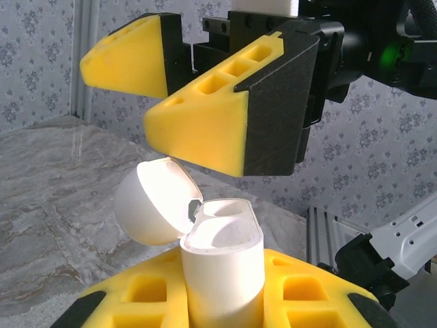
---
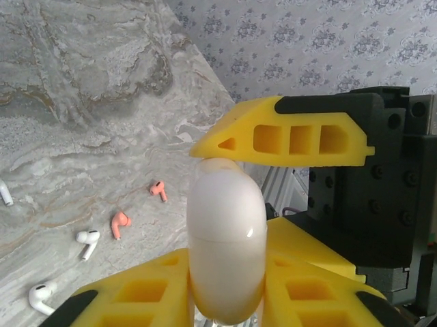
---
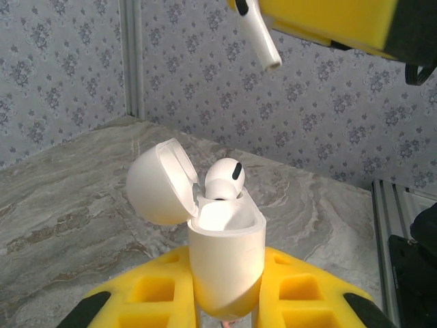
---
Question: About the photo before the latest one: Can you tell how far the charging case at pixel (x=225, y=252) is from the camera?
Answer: 2.5 in

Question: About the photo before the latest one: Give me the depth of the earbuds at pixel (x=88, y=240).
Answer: 11.2 in

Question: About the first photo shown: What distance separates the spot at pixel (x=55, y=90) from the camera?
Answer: 27.8 in

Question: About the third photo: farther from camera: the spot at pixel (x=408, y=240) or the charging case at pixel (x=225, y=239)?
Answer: the spot at pixel (x=408, y=240)

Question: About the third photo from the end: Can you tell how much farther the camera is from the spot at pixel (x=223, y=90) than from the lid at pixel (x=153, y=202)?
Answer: 1.3 in

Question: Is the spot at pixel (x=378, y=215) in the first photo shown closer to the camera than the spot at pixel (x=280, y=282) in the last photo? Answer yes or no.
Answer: no

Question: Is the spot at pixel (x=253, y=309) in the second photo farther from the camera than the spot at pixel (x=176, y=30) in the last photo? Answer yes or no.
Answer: no

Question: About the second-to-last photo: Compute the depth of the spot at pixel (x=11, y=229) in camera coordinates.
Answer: 9.6 in

